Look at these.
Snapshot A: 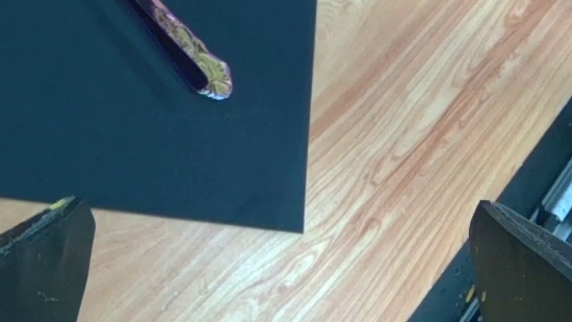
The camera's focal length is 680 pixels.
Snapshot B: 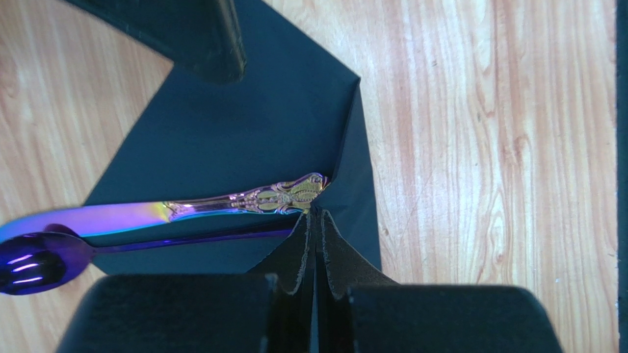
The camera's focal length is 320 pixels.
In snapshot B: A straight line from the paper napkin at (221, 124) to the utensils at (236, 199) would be 47 millimetres long.
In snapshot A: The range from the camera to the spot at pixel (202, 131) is 405 millimetres.
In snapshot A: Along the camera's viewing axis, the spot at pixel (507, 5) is 517 millimetres out.
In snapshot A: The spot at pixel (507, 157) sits 486 millimetres from the camera.
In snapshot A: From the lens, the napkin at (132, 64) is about 398 millimetres away.
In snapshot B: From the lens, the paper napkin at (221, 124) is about 193 millimetres away.
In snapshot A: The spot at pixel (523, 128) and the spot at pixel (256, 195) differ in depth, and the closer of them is the spot at pixel (256, 195).
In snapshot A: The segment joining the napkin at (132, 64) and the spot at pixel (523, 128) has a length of 286 millimetres.
